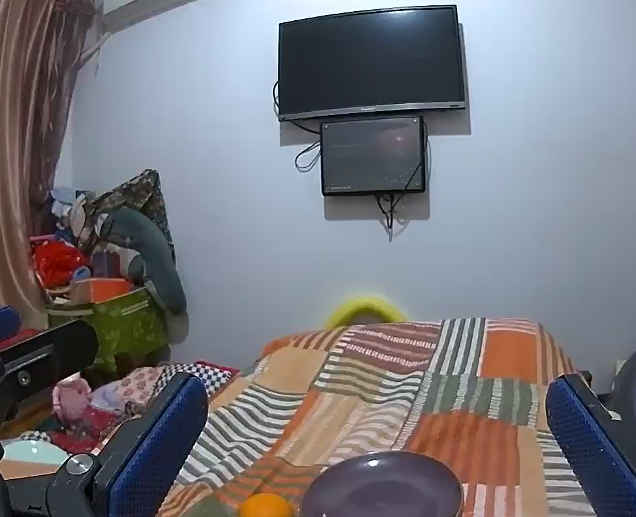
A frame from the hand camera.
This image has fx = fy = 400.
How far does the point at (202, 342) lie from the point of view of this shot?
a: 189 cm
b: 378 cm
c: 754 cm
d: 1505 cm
a
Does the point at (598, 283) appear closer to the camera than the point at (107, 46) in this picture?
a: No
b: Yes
b
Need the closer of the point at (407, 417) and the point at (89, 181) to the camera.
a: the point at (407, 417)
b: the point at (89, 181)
a
